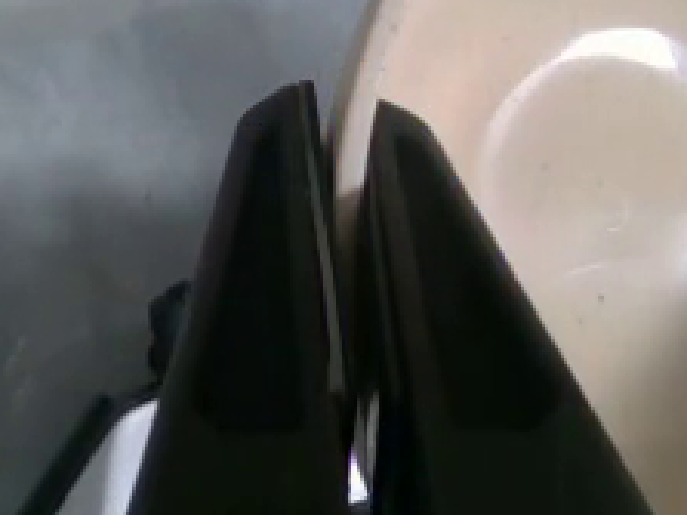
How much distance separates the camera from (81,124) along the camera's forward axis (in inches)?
28.84

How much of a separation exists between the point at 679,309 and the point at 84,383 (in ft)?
2.06

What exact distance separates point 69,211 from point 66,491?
0.27m

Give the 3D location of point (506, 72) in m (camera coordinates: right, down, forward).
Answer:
(0.026, -0.030, 0.161)

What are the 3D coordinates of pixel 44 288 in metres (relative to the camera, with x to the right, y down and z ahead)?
(-0.223, 0.023, 0.731)

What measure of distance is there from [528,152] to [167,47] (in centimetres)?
62.7

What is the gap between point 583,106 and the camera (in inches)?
6.65

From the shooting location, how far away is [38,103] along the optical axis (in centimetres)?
71.8

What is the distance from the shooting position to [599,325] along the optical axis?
0.583 feet

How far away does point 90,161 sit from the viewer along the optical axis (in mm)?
737

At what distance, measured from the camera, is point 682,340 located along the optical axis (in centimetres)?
18.1

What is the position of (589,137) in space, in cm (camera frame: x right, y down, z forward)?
(4.1, -2.0, 17.0)

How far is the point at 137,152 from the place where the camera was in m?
0.75

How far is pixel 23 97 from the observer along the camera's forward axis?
713 mm

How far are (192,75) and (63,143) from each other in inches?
4.45

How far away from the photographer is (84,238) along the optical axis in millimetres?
739
